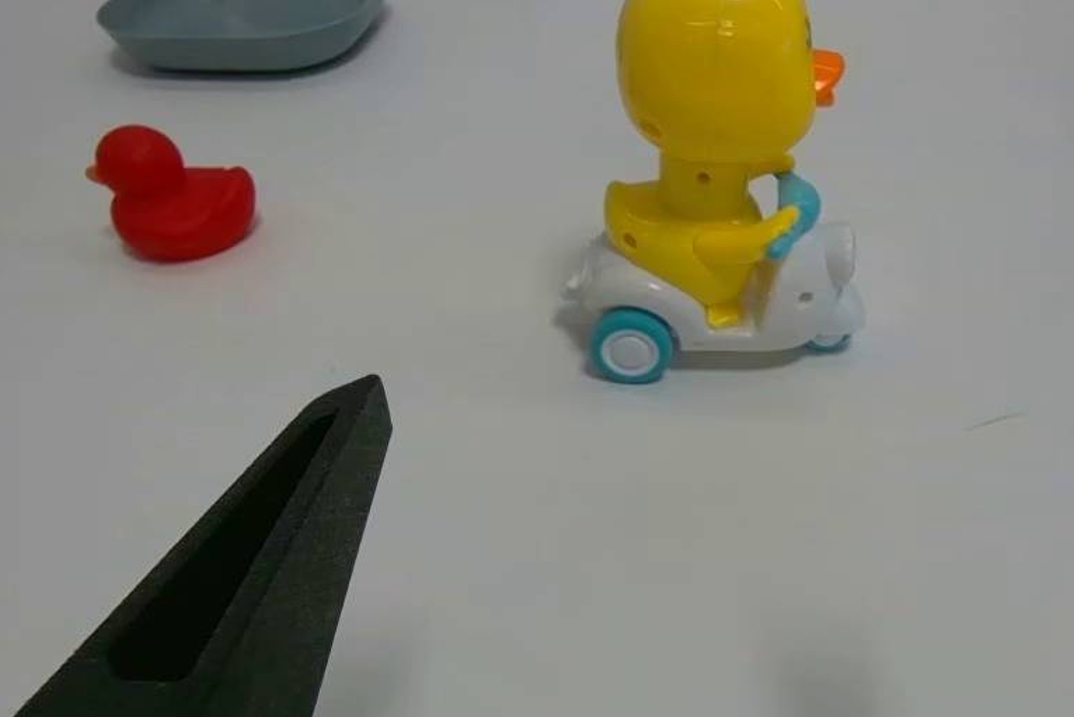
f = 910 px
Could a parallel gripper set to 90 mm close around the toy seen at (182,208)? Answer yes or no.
yes

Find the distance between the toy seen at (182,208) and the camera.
about 12.7 in

